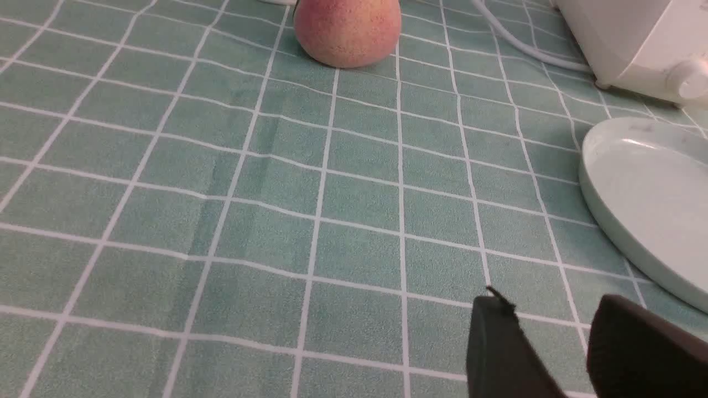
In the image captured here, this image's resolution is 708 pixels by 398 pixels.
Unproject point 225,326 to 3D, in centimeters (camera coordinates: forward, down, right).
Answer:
(20.4, 5.0, -5.4)

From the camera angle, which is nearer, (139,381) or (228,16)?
(139,381)

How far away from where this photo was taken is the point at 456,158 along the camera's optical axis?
0.330 metres

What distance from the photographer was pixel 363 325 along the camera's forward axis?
0.223 metres

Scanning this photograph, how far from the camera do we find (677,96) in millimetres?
426

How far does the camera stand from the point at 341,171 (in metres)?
0.291

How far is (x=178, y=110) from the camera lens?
28.8 cm

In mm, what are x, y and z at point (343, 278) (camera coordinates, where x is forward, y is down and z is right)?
(237, 35, -7)

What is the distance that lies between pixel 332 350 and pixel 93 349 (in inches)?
3.56

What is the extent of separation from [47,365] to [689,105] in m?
0.509

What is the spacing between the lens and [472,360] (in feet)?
0.362

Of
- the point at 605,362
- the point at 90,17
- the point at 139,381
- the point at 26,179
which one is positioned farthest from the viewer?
the point at 90,17

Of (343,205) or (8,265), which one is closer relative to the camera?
(8,265)

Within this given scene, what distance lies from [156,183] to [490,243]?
0.181m

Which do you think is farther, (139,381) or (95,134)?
(95,134)

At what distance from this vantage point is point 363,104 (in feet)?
1.128

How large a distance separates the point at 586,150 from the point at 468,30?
18.2 cm

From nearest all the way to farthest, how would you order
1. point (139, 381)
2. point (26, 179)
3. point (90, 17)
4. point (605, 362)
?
1. point (605, 362)
2. point (139, 381)
3. point (26, 179)
4. point (90, 17)

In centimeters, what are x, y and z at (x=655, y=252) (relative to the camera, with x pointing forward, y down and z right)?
(30.6, 2.9, 18.2)

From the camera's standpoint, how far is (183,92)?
0.300 metres

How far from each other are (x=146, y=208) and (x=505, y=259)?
18.9cm

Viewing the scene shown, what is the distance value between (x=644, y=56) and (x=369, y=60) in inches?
8.74

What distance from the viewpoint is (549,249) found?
293 millimetres
